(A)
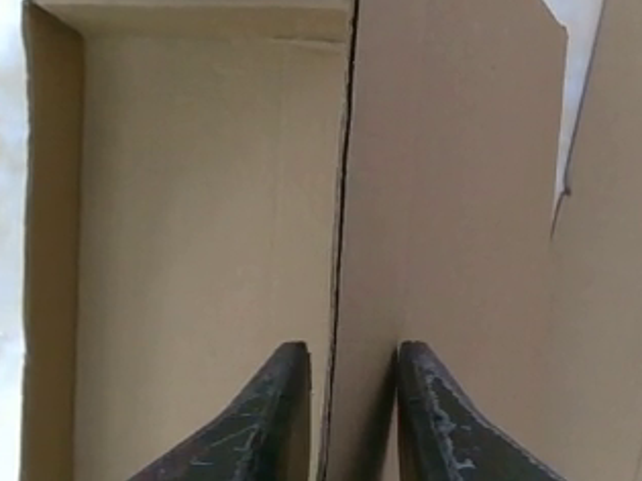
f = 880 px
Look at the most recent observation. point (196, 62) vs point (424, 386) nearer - point (424, 386)
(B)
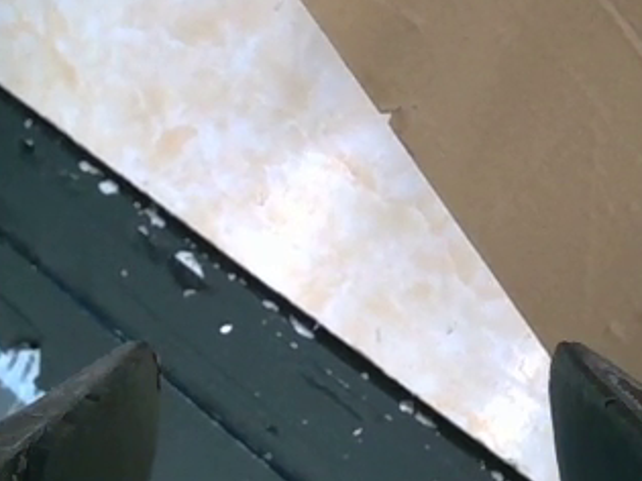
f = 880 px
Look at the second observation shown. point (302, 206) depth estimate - 0.39 metres
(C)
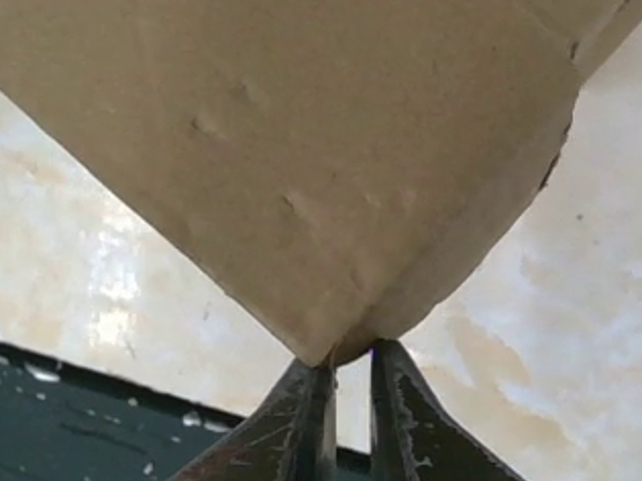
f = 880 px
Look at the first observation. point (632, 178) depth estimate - 0.37 metres
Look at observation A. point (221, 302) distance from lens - 0.38 metres
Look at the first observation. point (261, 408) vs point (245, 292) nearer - point (261, 408)
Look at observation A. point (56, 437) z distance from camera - 0.37 metres
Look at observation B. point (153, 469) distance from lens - 0.42 metres
